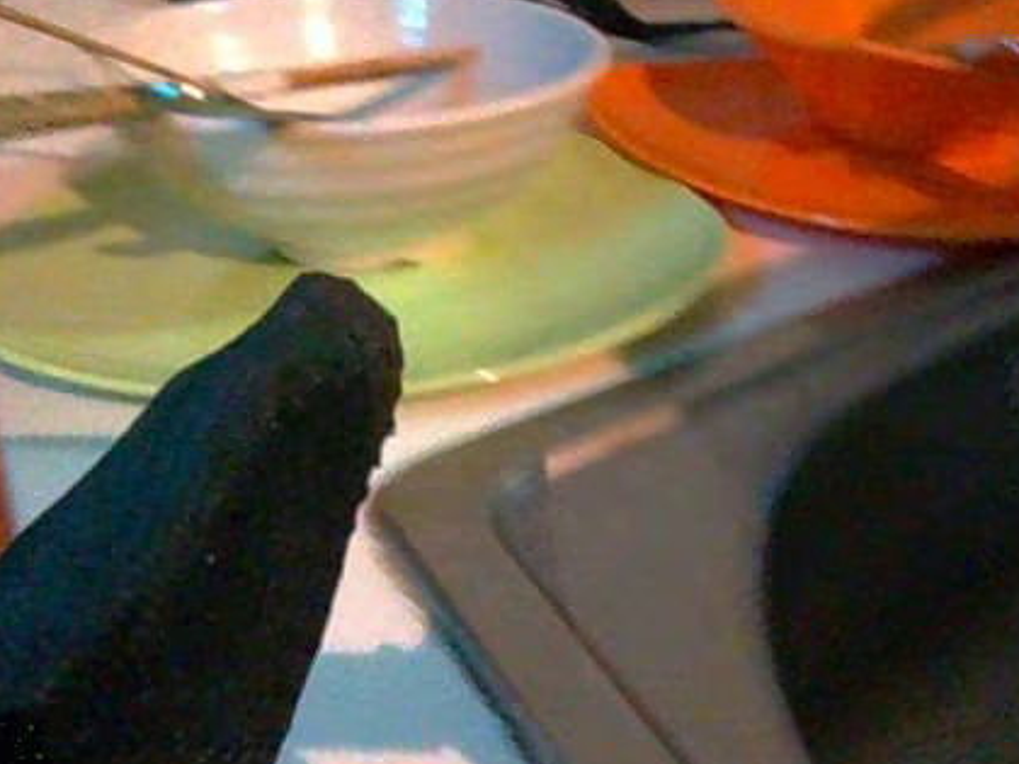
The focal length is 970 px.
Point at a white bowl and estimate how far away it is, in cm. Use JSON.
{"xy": [350, 192], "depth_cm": 26.7}
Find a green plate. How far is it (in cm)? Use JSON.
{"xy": [103, 289], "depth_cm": 28.0}
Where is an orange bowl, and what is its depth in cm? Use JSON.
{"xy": [879, 83], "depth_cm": 37.0}
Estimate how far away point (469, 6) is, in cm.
37.8
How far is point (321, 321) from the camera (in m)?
0.09
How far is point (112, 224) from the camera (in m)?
0.32
